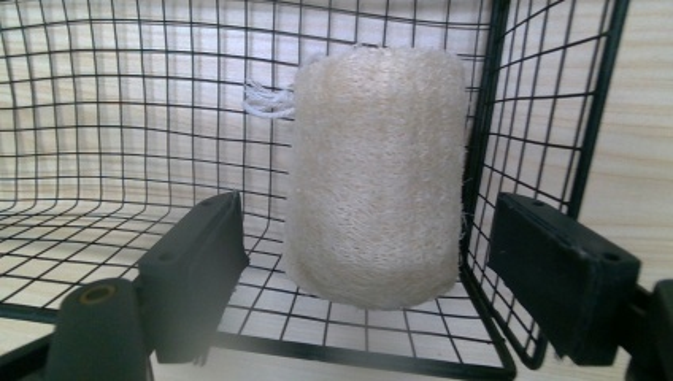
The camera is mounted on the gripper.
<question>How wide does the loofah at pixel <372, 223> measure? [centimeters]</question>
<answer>around 5.6 cm</answer>
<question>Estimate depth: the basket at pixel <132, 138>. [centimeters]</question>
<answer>around 17.7 cm</answer>
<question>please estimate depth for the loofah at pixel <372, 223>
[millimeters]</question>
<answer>around 103 mm</answer>
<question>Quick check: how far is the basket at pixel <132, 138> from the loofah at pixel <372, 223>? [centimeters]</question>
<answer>around 14.3 cm</answer>
